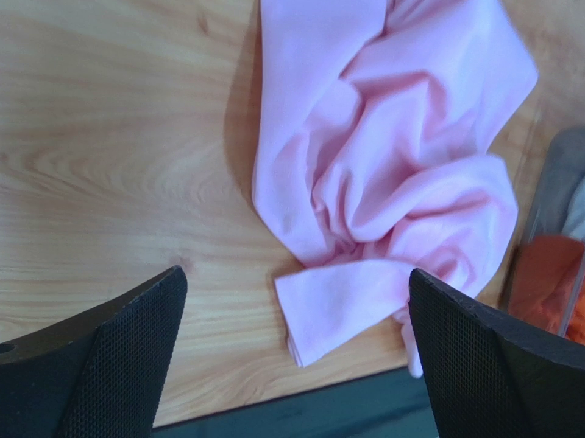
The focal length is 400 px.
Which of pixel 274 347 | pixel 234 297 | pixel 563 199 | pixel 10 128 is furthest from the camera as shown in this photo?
pixel 563 199

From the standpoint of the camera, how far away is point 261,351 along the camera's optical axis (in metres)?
0.304

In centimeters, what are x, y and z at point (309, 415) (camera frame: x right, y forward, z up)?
(1.5, 35.0, -17.6)

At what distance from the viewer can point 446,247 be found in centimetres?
31.8

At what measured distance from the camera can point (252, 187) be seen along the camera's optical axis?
0.828ft

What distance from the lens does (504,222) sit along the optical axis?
1.109ft

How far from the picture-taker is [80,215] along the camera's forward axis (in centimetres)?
21.1

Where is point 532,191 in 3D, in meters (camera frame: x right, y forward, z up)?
(0.302, 0.491, 0.035)

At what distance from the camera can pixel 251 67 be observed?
9.68 inches

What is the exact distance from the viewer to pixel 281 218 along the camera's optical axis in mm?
273

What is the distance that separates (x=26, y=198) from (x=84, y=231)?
32 mm

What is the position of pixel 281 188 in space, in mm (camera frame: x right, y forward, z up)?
(-7, 268, 20)

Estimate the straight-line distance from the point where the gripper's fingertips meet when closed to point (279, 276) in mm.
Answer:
150

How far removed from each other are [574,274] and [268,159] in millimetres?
385

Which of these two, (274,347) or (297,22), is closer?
(297,22)

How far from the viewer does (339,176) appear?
0.879 ft

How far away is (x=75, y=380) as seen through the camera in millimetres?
75

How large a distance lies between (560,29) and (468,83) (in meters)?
0.258

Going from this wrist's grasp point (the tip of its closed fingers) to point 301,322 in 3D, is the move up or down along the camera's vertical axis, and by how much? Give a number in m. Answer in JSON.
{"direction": "down", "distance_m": 0.058}

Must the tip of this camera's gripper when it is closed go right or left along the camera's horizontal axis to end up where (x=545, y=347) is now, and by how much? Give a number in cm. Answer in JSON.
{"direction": "right", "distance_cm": 4.7}

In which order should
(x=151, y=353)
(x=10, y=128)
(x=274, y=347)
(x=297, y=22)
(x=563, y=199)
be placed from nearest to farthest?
(x=151, y=353), (x=10, y=128), (x=297, y=22), (x=274, y=347), (x=563, y=199)

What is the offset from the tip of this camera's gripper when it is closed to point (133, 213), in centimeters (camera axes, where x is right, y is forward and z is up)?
(-9.2, 7.7, 2.3)

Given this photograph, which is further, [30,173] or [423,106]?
[423,106]

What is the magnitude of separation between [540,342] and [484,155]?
0.272 meters

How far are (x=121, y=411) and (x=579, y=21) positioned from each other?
59.3cm

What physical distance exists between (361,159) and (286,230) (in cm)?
7.2
